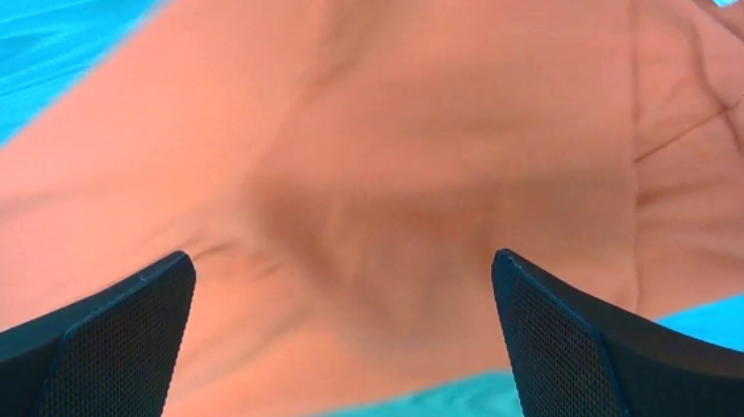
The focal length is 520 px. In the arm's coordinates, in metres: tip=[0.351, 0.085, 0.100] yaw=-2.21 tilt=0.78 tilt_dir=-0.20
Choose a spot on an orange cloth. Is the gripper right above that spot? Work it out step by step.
Orange cloth: at (428, 73)
Spot straight below the gripper: (417, 209)
Error right in the picture ≈ 0.005 m
Error up in the picture ≈ 0.056 m
Picture right, in the arm's axes = (cos(yaw), sin(yaw)) = (cos(-2.21), sin(-2.21)) = (-0.597, -0.803)
Picture up, in the arm's axes = (-sin(yaw), cos(yaw)) = (0.803, -0.597)
Move = error right × picture right + error up × picture up = 0.005 × (-0.597, -0.803) + 0.056 × (0.803, -0.597) = (0.042, -0.037) m
Goal = tip + move = (0.351, 0.085) + (0.042, -0.037) = (0.393, 0.048) m
Distance to move = √(0.042² + (-0.037)²) = 0.056 m
Lined up (within 0.02 m)? 0.056 ≥ 0.02, so no
